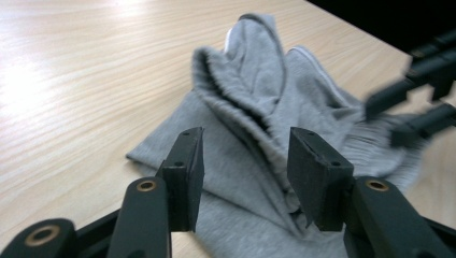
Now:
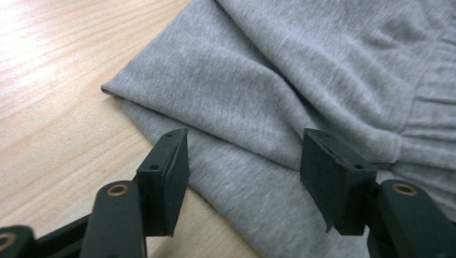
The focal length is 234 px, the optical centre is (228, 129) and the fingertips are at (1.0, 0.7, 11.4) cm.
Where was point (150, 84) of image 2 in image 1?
[163, 153]
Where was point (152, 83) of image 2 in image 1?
[164, 152]
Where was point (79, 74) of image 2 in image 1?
[107, 142]
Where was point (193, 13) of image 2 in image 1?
[190, 101]
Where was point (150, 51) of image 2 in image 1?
[162, 129]
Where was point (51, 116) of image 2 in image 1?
[87, 175]
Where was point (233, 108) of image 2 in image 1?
[221, 170]
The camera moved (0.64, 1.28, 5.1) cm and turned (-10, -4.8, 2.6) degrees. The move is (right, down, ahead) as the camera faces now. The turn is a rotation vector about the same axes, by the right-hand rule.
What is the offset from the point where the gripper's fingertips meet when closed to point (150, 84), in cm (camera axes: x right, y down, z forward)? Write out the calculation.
Match in image 1: (163, 153)
Lens distortion: small
With the camera's turn undone = (163, 153) rotated by (10, 4.8, -2.6) degrees = (184, 114)
Disparity in x = 184 - 150 = 34 px
Pixels from centre = 184 - 228 = -44 px
Depth = (focal length · move right - pixels from centre · move ahead) / disparity = (234 · 0.64 - (-44) · 5.1) / 34 = (149.76 - (-224.4)) / 34 = 374.16 / 34 = 11.0 cm
Right of the camera = (x - centre x) · depth / focal length = (150 - 228) · 11.0 / 234 = -3.7 cm
Down from the camera = (y - centre y) · depth / focal length = (84 - 129) · 11.0 / 234 = -2.1 cm
Offset = (right, down, depth) - fingertips = (-3.7, -2.1, 11.0) - (1.0, 0.7, 11.4) = (-4.7, -2.8, -0.4) cm
Would the fingertips close on that exact spot? no
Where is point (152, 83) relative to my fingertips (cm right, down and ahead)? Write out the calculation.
Match in image 1: (164, 152)
Lens distortion: small
With the camera's turn undone = (164, 152) rotated by (10, 4.8, -2.6) degrees = (185, 113)
Disparity in x = 185 - 152 = 33 px
Pixels from centre = 185 - 228 = -43 px
Depth = (focal length · move right - pixels from centre · move ahead) / disparity = (234 · 0.64 - (-43) · 5.1) / 33 = (149.76 - (-219.3)) / 33 = 369.06 / 33 = 11.2 cm
Right of the camera = (x - centre x) · depth / focal length = (152 - 228) · 11.2 / 234 = -3.6 cm
Down from the camera = (y - centre y) · depth / focal length = (83 - 129) · 11.2 / 234 = -2.2 cm
Offset = (right, down, depth) - fingertips = (-3.6, -2.2, 11.2) - (1.0, 0.7, 11.4) = (-4.6, -2.9, -0.2) cm
Would the fingertips close on that exact spot? no
